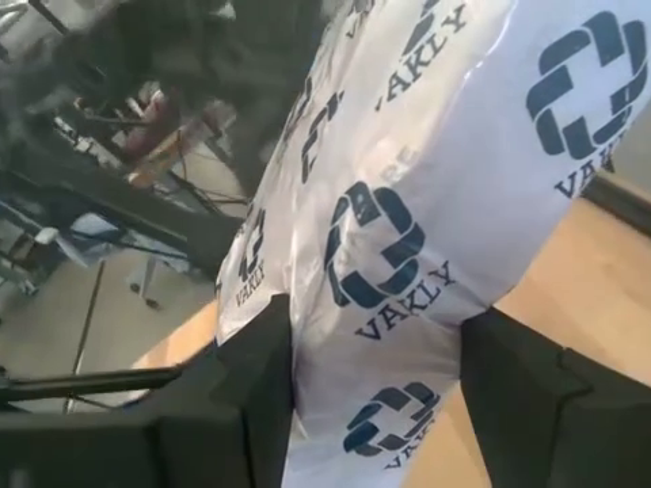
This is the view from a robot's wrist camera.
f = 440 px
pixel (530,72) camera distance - 7.0 cm
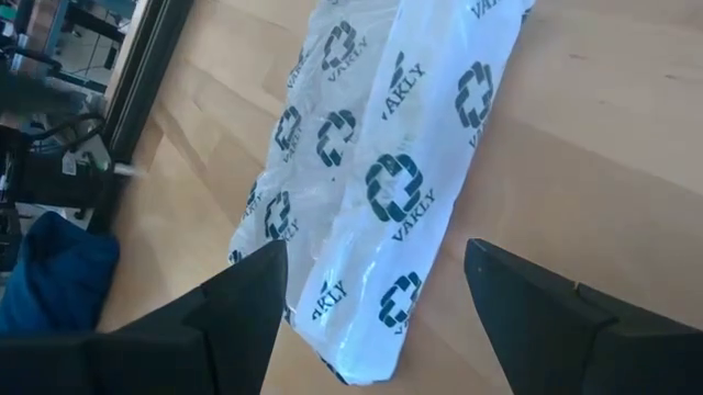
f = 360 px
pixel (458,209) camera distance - 14.8 cm
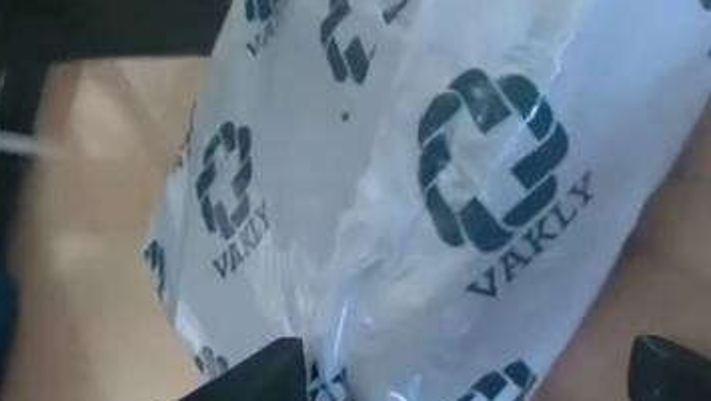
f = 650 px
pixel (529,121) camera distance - 8.9 cm
